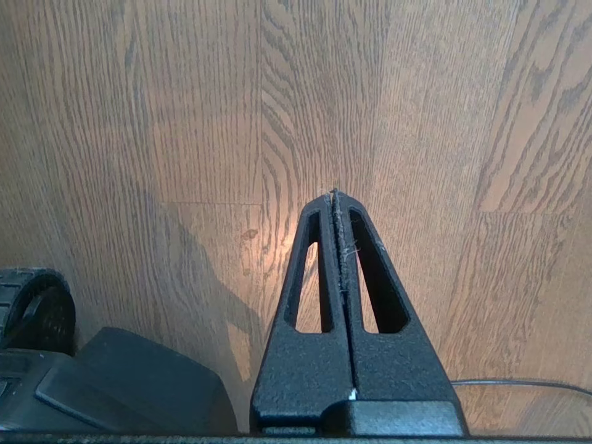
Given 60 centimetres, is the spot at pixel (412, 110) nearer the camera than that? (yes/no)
yes
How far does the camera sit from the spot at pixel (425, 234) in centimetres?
roughly 47.5 centimetres
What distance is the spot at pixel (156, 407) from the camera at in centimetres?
roughly 41.4 centimetres
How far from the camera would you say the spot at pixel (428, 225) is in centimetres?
roughly 47.1 centimetres
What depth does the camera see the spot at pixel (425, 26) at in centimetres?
roughly 38.6 centimetres
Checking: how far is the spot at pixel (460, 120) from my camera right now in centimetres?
roughly 42.1 centimetres
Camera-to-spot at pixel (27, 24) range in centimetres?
roughly 39.6 centimetres
